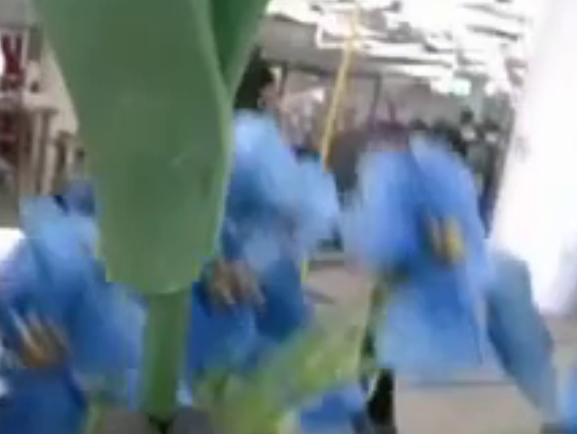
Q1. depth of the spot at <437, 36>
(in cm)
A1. 512.8

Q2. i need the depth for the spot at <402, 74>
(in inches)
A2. 202.5

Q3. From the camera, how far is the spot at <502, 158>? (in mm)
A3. 5097

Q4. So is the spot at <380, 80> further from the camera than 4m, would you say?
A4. Yes

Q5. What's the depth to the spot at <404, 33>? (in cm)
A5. 514.3

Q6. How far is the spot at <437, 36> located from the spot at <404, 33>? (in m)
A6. 0.168

